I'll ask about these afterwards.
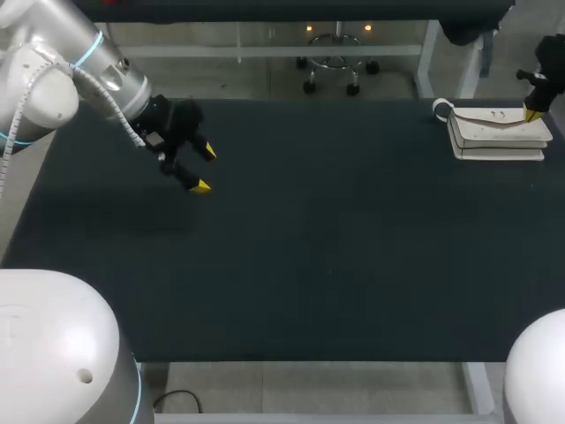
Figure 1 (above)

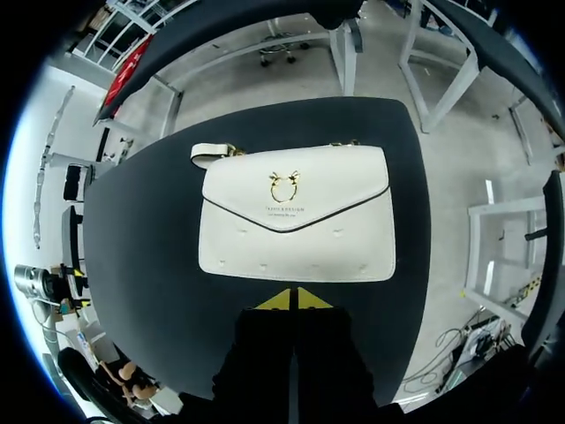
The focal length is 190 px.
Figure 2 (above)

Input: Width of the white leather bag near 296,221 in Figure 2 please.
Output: 13 centimetres
